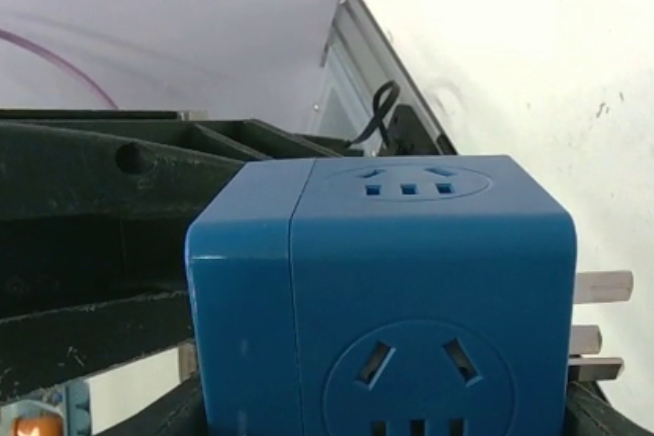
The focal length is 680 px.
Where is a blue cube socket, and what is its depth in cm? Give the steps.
Position in the image: (385, 267)
Opposite edges: (198, 351), (567, 344)
Apparent size = √((567 - 198)² + (351 - 344)²) = 369 px
True size ≈ 5.7 cm
Distance from the camera = focal length × true size / apparent size = 680 × 5.7 / 369 = 10.5 cm
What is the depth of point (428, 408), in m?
0.11
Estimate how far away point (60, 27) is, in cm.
61.9
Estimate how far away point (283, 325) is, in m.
0.10
